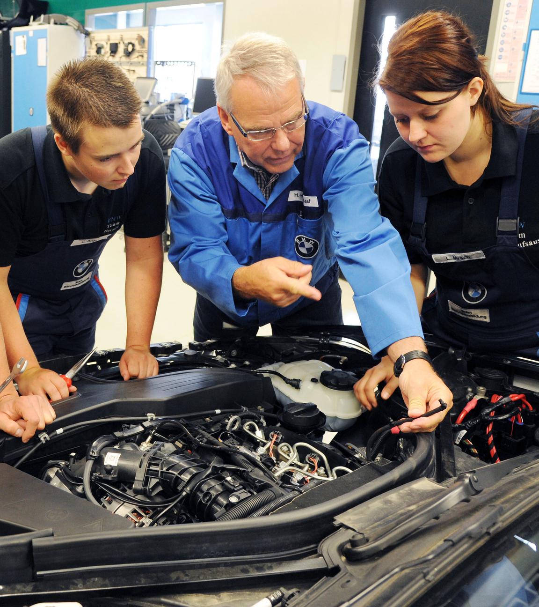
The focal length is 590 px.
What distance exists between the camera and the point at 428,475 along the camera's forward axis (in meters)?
1.06

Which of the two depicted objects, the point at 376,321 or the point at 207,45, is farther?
the point at 207,45

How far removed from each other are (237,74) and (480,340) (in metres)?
0.92

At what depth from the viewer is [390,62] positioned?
1.32 metres

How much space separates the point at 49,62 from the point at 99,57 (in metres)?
7.00

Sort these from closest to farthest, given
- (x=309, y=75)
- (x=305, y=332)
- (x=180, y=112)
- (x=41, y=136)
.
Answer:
(x=41, y=136) → (x=305, y=332) → (x=309, y=75) → (x=180, y=112)

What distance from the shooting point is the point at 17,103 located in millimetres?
8398

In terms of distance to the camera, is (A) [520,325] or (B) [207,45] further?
(B) [207,45]

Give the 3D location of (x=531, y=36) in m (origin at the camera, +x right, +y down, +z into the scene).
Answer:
(1.62, -1.65, 3.64)

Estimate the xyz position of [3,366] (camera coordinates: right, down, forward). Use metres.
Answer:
(-0.62, 0.15, 1.37)

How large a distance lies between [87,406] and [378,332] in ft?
2.18

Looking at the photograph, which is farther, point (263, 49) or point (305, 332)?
point (305, 332)

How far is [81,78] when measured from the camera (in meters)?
1.37

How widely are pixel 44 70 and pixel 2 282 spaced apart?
7289 millimetres

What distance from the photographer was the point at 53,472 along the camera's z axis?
1094 millimetres

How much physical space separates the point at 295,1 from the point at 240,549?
17.0 ft

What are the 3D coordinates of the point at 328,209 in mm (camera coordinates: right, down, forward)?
(159, -255, 1598)

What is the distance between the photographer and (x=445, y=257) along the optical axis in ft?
5.01

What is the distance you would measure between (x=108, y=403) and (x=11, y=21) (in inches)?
366

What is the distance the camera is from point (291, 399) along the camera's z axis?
1.41m

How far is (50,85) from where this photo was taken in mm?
1432

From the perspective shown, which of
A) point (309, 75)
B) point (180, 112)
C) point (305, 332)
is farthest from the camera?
point (180, 112)

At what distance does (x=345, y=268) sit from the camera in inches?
57.0
